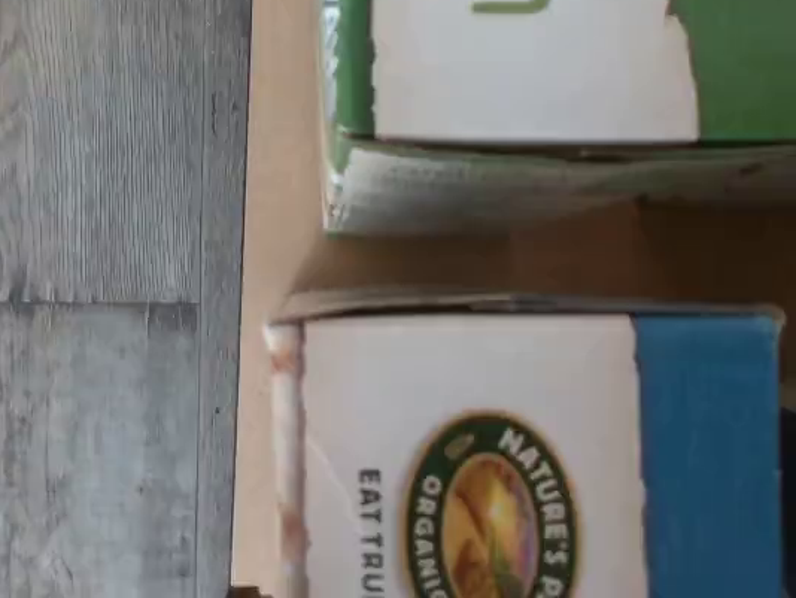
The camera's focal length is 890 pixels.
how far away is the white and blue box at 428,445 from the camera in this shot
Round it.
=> 4 in
